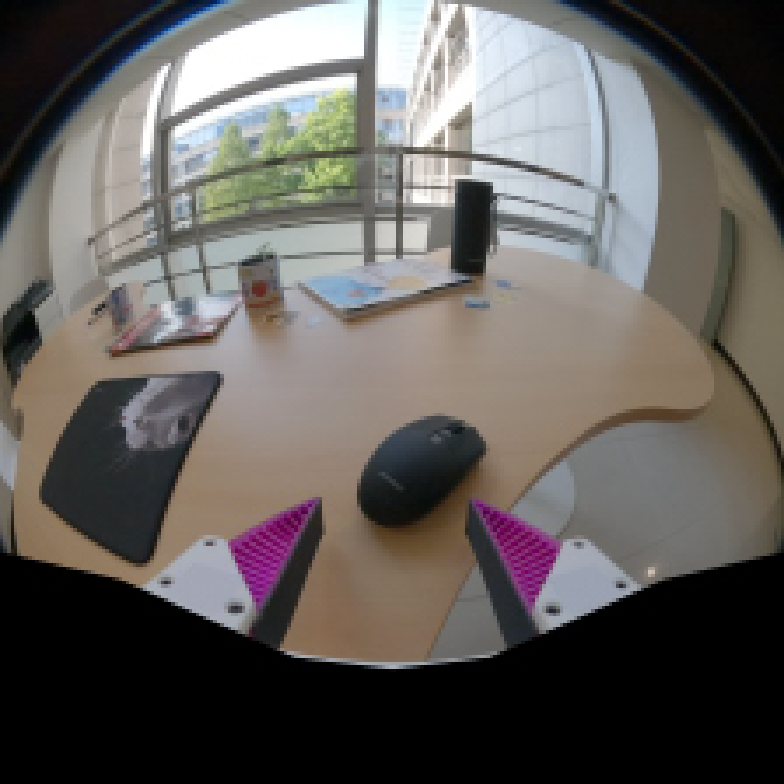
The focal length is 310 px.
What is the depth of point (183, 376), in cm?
32.6
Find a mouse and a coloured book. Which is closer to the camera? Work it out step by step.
Mouse: pixel (421, 460), depth ~ 20.2 cm
Coloured book: pixel (362, 288), depth ~ 49.7 cm
Depths: 20.2 < 49.7
Closer: mouse
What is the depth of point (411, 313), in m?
0.449
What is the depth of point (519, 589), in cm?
7.4
